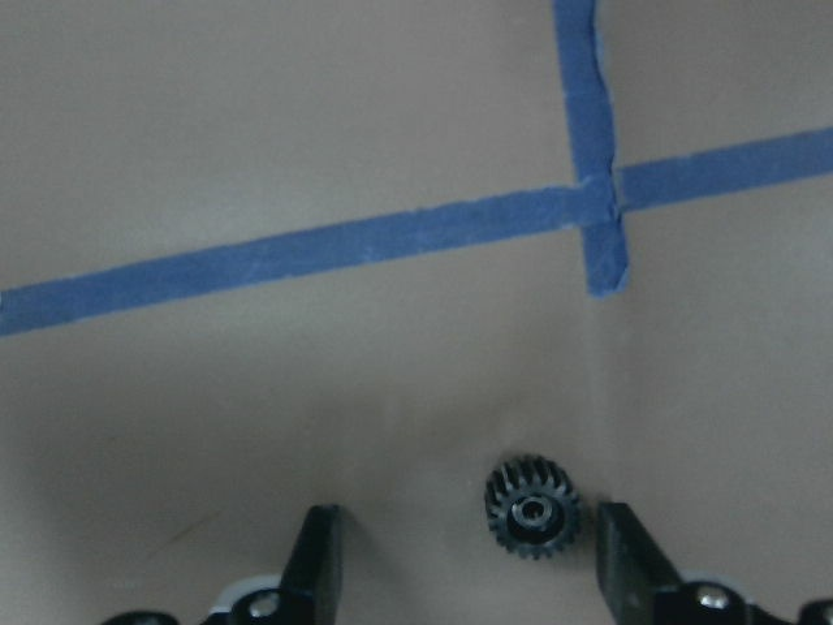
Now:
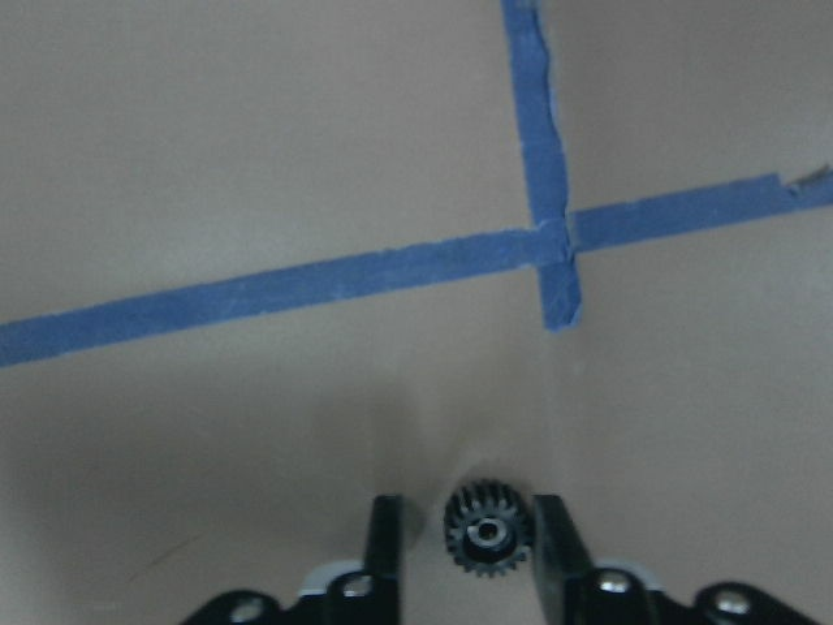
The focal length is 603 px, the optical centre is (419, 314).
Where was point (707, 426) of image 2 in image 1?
[762, 401]
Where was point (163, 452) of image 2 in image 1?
[183, 424]
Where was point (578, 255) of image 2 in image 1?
[626, 215]
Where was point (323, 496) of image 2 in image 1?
[350, 472]
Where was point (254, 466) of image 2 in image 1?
[278, 440]
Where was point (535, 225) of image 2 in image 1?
[579, 182]
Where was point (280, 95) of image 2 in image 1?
[306, 41]
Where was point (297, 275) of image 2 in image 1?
[324, 236]
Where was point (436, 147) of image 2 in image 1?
[473, 97]
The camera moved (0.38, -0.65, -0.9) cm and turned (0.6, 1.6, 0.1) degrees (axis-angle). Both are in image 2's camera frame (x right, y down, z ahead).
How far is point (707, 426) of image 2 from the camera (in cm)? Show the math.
Same point in image 1: (762, 401)
Lens distortion: small
With the camera's turn undone = (762, 401) rotated by (-0.6, -1.6, -0.1) degrees = (741, 405)
Disparity in x = 741 - 707 = 34 px
Pixels from centre = 741 - 419 = 322 px
Depth = (focal length * move right - pixels from centre * move ahead) / disparity = (603 * 0.38 - 322 * (-0.9)) / 34 = (229.14 - (-289.8)) / 34 = 518.94 / 34 = 15.3 cm
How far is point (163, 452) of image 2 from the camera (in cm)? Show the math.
Same point in image 1: (183, 424)
Lens distortion: small
With the camera's turn undone = (183, 424) rotated by (-0.6, -1.6, -0.1) degrees = (163, 432)
Disparity in y = 432 - 452 = -20 px
Pixels from centre = 432 - 314 = 118 px
Depth = (focal length * move down - pixels from centre * move ahead) / disparity = (603 * (-0.65) - 118 * (-0.9)) / (-20) = (-391.95 - (-106.2)) / (-20) = -285.75 / (-20) = 14.3 cm
